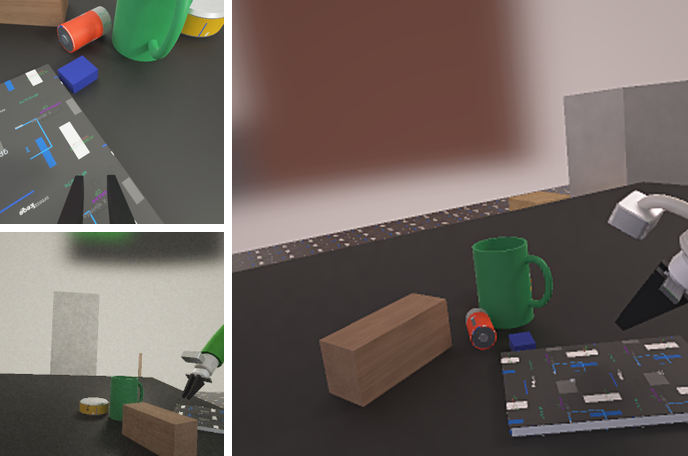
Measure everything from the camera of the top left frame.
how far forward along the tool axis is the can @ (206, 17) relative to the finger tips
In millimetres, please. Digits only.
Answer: 154
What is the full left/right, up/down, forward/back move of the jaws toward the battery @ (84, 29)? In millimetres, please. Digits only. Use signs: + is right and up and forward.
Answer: -11, 104, 136
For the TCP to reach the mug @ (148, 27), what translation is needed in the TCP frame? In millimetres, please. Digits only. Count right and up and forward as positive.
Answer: 55, 101, 111
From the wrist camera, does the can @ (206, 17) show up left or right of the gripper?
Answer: right
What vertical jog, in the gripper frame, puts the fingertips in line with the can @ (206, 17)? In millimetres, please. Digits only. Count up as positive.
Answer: 120
